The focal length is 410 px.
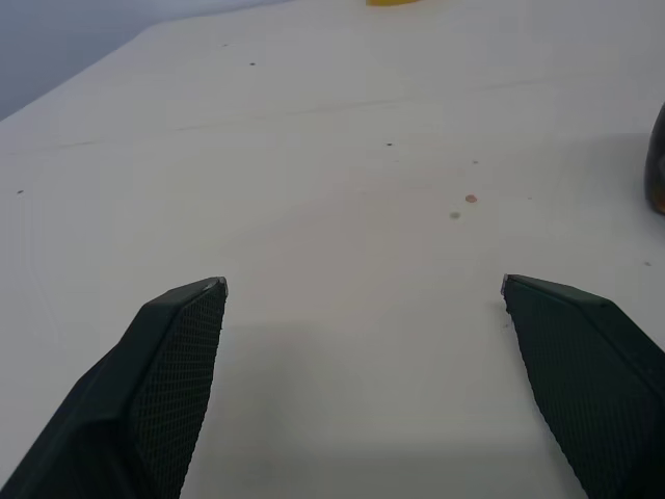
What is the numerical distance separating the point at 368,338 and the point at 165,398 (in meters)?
0.064

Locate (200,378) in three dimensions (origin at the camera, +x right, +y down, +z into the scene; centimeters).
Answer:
(-2.7, 2.6, 8.3)

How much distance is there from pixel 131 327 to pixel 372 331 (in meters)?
0.069

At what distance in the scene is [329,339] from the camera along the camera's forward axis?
0.388ft

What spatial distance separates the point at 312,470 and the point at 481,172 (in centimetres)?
13.9

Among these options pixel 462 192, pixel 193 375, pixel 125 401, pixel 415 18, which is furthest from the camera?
pixel 415 18

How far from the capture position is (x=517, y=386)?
101mm

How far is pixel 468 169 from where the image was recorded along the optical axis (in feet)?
0.592

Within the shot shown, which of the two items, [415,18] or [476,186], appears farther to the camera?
[415,18]

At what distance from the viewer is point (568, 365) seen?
75 mm

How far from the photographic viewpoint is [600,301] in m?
0.074

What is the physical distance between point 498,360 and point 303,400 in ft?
0.169

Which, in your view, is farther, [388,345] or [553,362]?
[388,345]

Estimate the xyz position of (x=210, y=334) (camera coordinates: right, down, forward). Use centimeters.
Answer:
(-2.7, 1.8, 9.0)

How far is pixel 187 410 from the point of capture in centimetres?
7.5

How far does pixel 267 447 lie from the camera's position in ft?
0.312

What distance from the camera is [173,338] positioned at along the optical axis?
0.225ft

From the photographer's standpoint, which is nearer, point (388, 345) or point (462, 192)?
point (388, 345)

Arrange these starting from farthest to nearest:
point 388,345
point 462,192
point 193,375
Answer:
1. point 462,192
2. point 388,345
3. point 193,375

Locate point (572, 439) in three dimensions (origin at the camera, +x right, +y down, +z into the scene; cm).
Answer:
(4.4, 3.5, 7.5)

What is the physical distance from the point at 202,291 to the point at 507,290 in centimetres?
7.1

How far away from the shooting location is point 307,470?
91mm

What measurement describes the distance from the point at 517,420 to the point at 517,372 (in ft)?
0.044
